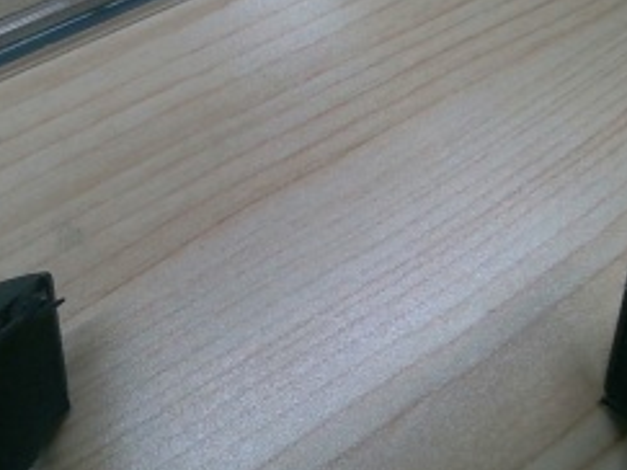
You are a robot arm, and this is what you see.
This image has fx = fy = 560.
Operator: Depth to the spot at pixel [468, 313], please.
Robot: 10.3 centimeters
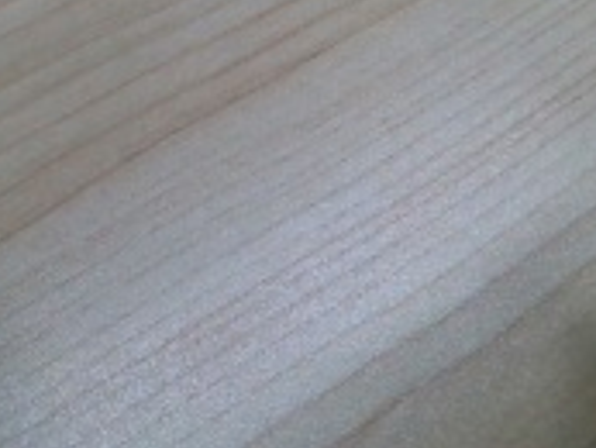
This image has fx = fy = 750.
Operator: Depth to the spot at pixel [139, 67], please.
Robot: 11.5 centimeters
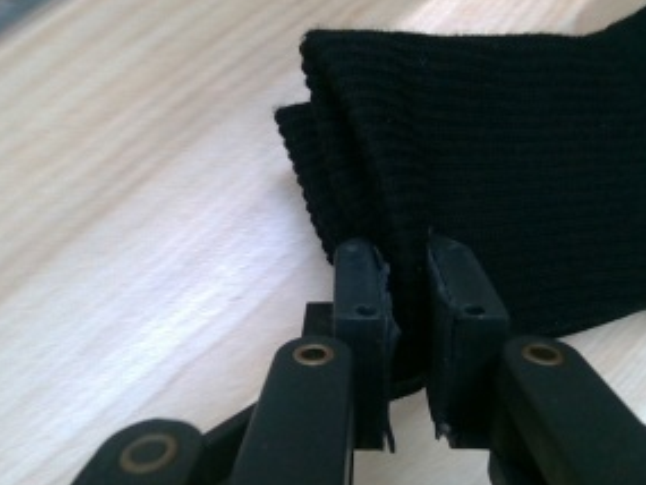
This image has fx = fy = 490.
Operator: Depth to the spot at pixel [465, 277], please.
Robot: 8.4 centimeters
